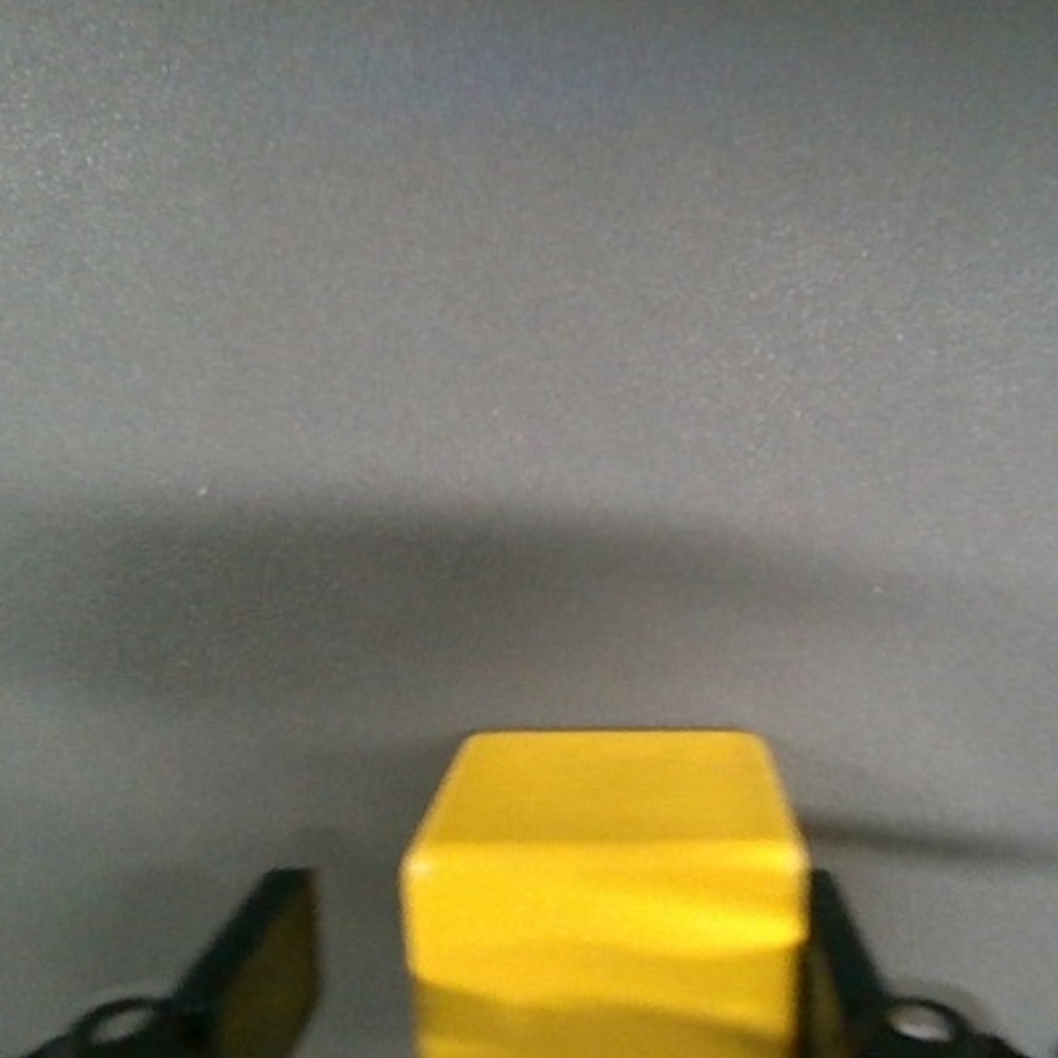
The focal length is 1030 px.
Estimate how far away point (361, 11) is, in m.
0.16
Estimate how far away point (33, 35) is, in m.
0.16
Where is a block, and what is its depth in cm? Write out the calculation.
Position in the image: (605, 908)
Opposite edges: (409, 962), (796, 962)
Size in the image = 796 - 409 = 387 px
Physical size ≈ 4.8 cm
Depth = focal length * physical size / size in the image = 1030 * 4.8 / 387 = 12.8 cm
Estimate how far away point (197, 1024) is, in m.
0.12
